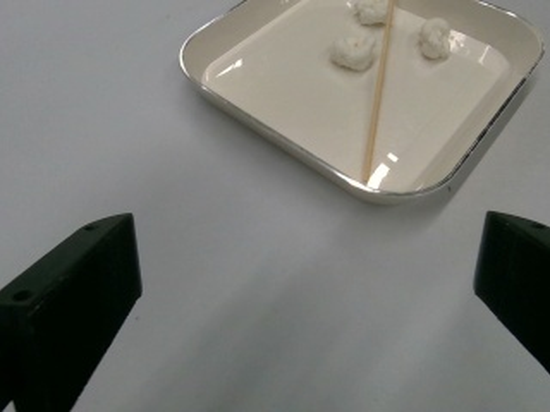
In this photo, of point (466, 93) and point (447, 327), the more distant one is point (466, 93).
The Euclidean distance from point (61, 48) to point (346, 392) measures 246 millimetres.
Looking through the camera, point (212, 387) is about 128 millimetres away.
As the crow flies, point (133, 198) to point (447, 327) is 141 millimetres.
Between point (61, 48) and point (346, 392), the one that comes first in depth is point (346, 392).
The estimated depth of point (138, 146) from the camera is 185 millimetres.
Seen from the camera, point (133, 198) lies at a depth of 169 millimetres.
